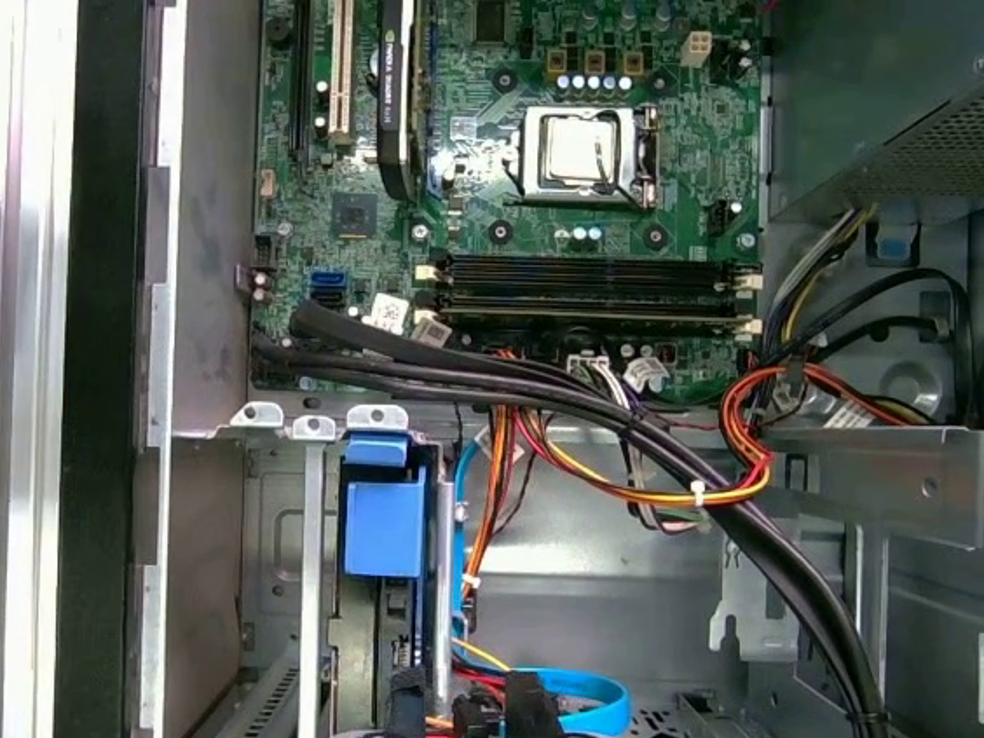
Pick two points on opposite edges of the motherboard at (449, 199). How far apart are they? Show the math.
Actual span: about 24.4 cm
Edge pixels: (257, 198), (758, 202)
Apparent span = sqrt((758 - 257)^2 + (202 - 198)^2) = 501 px
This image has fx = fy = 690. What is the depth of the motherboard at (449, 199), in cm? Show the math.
Distance from the camera = focal length * actual span / apparent span = 690 * 24.4 / 501 = 33.6 cm
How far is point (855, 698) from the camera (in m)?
0.213
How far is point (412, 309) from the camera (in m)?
0.333
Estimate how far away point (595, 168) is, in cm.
32.8
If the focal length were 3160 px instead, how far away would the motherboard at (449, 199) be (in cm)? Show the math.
Distance from the camera = focal length * actual span / apparent span = 3160 * 24.4 / 501 = 153.9 cm
